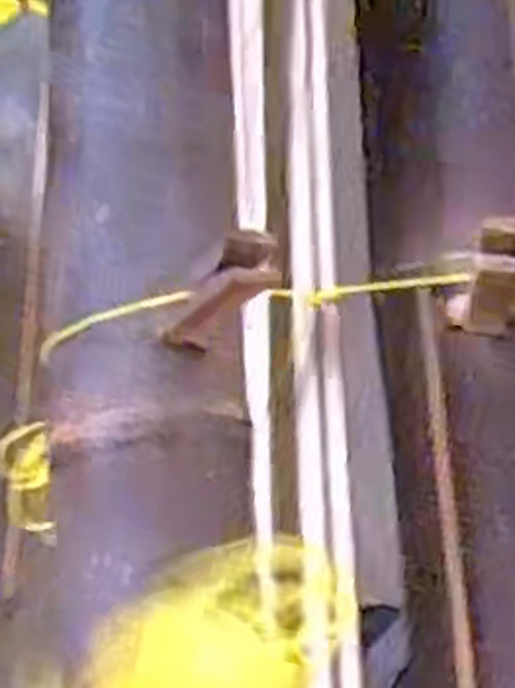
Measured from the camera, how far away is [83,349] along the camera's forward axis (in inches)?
14.32

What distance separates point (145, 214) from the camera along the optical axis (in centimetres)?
36.9

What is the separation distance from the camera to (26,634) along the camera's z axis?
40.60 inches

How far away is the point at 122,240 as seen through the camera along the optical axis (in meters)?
0.369

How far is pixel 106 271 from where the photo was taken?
0.367 meters

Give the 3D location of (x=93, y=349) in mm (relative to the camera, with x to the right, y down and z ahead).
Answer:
(-49, 2, 361)

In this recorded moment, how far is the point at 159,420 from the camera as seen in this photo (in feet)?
1.142

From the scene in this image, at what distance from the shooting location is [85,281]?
368 mm

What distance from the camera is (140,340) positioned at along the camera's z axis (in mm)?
352

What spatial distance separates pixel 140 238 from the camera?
367 mm
